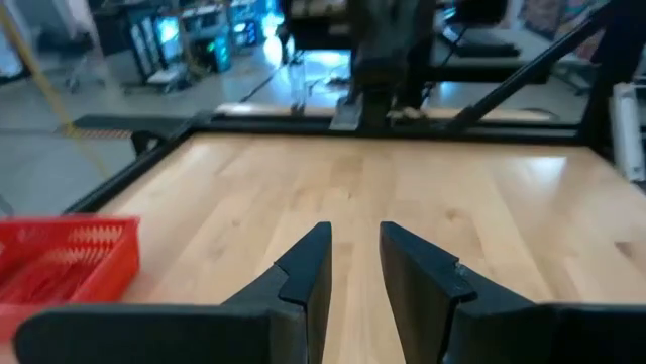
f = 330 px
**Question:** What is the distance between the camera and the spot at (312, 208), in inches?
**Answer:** 16.8 inches.

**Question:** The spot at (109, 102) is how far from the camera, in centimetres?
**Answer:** 376.5 centimetres.

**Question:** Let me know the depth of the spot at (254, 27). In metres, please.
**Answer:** 4.761 metres.

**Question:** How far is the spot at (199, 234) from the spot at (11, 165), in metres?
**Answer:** 3.133 metres.

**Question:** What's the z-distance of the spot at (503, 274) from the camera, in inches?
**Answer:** 12.6 inches.

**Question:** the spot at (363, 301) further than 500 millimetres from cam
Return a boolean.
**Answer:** False

